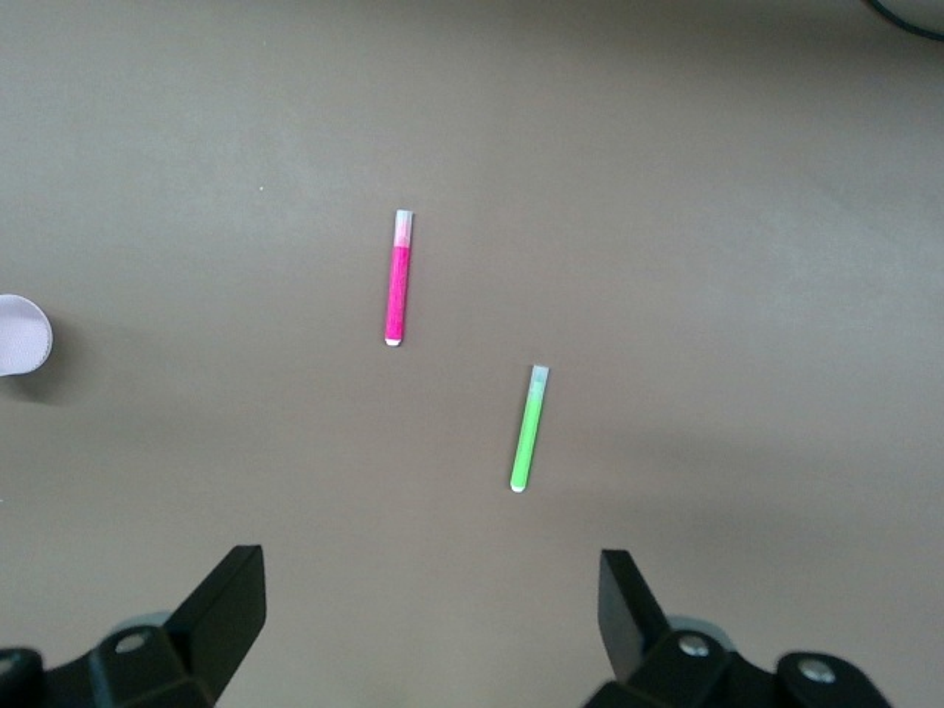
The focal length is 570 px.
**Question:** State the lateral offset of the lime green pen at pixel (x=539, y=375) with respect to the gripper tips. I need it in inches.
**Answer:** 3.1 in right

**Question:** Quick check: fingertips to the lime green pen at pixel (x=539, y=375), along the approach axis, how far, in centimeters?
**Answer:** 41.7 cm

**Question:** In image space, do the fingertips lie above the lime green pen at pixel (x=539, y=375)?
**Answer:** no

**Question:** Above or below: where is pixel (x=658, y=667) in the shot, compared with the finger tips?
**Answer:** below

